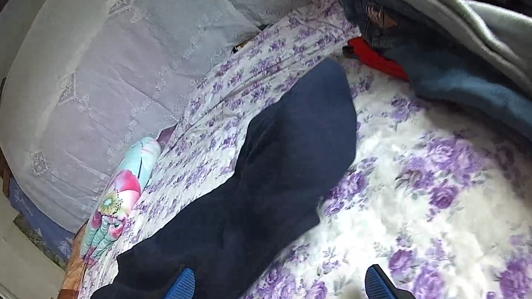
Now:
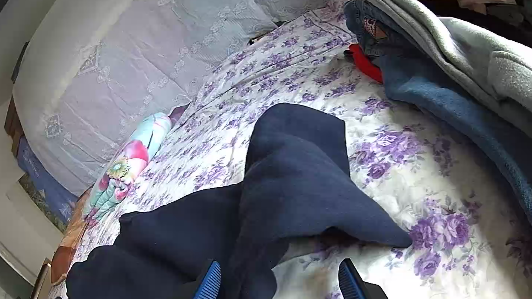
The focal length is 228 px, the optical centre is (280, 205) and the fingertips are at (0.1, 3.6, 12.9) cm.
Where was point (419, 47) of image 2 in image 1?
[449, 35]
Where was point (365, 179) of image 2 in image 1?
[428, 209]
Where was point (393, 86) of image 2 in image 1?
[426, 82]
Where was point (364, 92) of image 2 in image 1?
[385, 91]
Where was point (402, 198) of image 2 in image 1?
[484, 236]
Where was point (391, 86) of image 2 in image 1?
[422, 82]
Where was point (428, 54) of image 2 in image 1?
[462, 43]
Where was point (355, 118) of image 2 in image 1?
[389, 126]
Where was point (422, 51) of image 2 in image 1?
[453, 40]
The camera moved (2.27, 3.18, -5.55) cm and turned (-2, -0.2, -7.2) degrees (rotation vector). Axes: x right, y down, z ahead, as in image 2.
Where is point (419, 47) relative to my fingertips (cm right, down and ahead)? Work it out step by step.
In image 1: (449, 35)
Lens distortion: too large to triangulate
Estimated depth ≈ 17.1 cm
Right of the camera ≈ 15.5 cm
Down from the camera ≈ -17.6 cm
Offset = (right, down, depth) - fingertips = (15.5, -17.6, 17.1) - (0.1, 3.6, 12.9) = (15.4, -21.2, 4.2) cm
Is that point where the fingertips would close? no
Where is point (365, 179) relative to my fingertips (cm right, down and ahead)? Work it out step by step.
In image 1: (428, 209)
Lens distortion: too large to triangulate
Estimated depth ≈ 17.2 cm
Right of the camera ≈ 6.7 cm
Down from the camera ≈ -2.1 cm
Offset = (right, down, depth) - fingertips = (6.7, -2.1, 17.2) - (0.1, 3.6, 12.9) = (6.6, -5.7, 4.3) cm
Is that point where the fingertips would close? no
